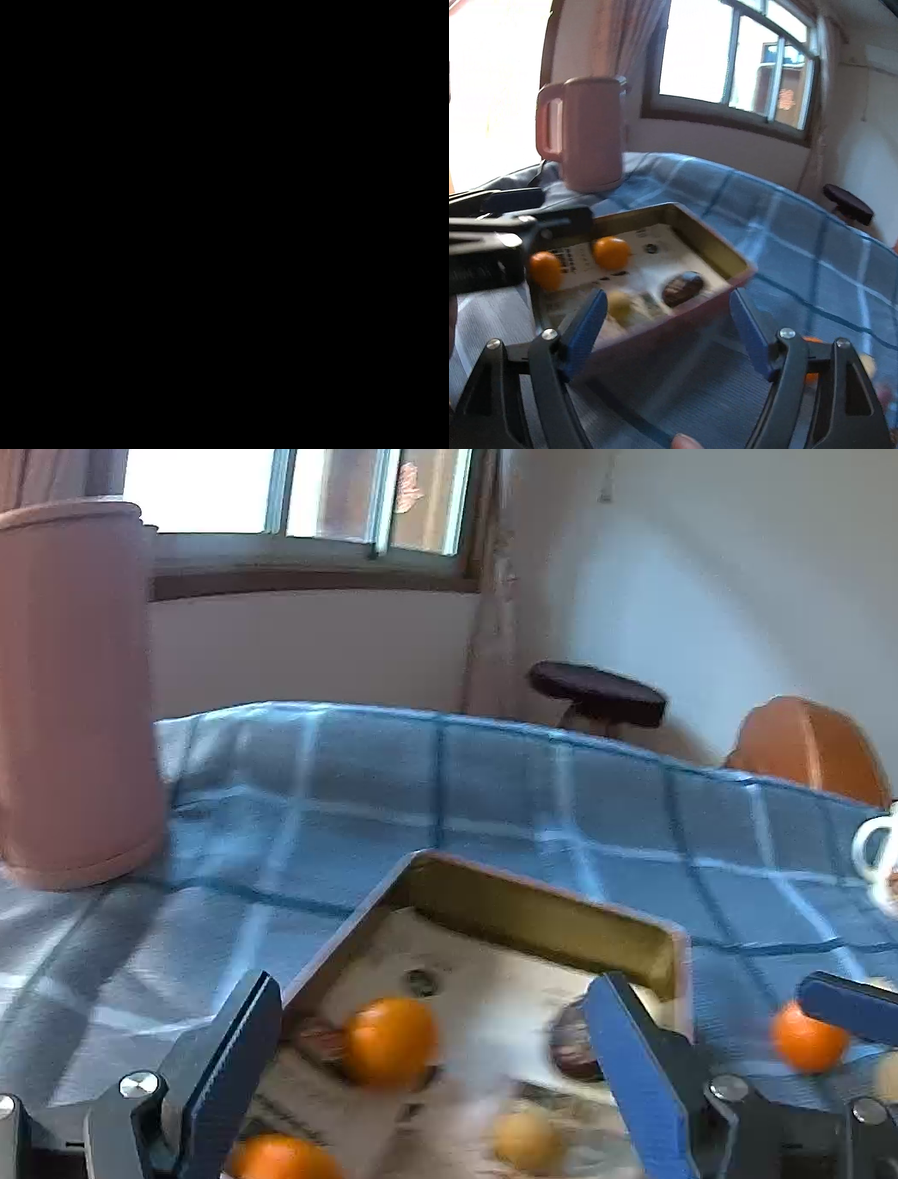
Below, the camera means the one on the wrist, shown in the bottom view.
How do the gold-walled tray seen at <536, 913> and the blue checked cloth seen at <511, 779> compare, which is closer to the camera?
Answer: Closer: the gold-walled tray
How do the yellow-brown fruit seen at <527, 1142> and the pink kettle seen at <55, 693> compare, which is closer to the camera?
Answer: Closer: the yellow-brown fruit
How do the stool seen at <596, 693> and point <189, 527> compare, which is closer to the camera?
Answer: Closer: point <189, 527>
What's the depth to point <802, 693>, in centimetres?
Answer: Looks like 209 centimetres.
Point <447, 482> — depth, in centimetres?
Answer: Estimated at 204 centimetres.
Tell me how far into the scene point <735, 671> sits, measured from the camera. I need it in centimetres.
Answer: Point <735, 671> sits about 223 centimetres away.
